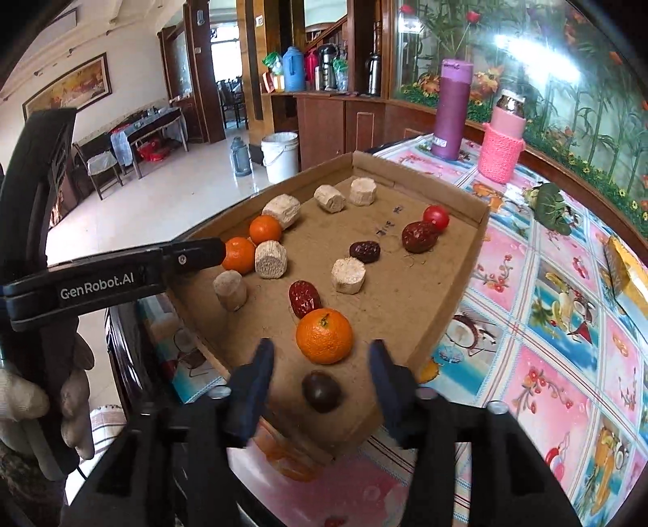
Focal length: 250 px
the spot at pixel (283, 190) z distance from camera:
266 mm.
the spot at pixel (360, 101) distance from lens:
1163 mm.
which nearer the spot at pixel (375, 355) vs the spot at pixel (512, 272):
The spot at pixel (375, 355).
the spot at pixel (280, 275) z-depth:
206 mm.
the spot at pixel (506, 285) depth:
202 mm.
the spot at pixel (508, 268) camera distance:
216 mm.
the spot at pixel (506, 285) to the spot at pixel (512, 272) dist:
26 mm.
